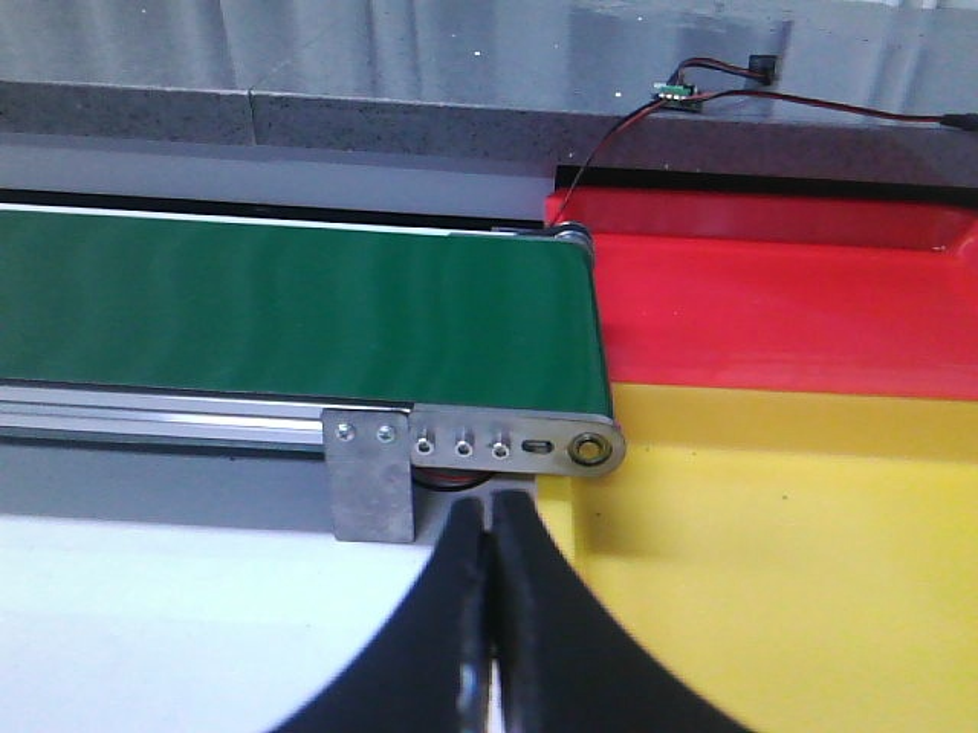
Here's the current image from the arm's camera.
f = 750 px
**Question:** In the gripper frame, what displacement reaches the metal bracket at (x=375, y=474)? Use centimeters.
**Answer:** Left: 4.6 centimeters; down: 8.1 centimeters; forward: 16.5 centimeters

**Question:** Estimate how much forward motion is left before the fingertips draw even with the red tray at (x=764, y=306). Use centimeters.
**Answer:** 36.3 centimeters

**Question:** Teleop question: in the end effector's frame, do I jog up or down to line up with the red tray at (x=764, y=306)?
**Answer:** Down

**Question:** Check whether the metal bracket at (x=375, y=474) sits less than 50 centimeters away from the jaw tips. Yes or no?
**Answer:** Yes

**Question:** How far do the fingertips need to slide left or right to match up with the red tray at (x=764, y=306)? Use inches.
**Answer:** Right: 7.1 inches

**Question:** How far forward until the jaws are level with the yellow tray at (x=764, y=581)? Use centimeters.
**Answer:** 15.0 centimeters

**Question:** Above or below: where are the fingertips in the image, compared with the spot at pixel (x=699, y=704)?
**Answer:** Above

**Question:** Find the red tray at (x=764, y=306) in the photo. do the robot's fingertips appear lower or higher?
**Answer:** Lower

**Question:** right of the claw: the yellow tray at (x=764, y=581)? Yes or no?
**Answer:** Yes

